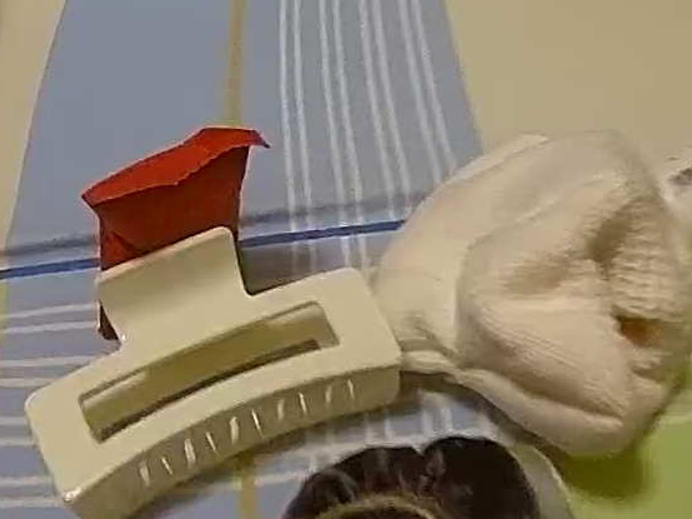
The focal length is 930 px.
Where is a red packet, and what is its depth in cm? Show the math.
Location: (184, 190)
Edges: (96, 215), (244, 173)
Size in the image = sqrt((244 - 96)**2 + (215 - 173)**2) = 154 px
True size ~ 3.7 cm
Depth = focal length * true size / size in the image = 930 * 3.7 / 154 = 22.3 cm
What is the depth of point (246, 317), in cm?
21.9
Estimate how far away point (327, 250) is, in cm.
26.3
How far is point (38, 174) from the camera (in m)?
0.280
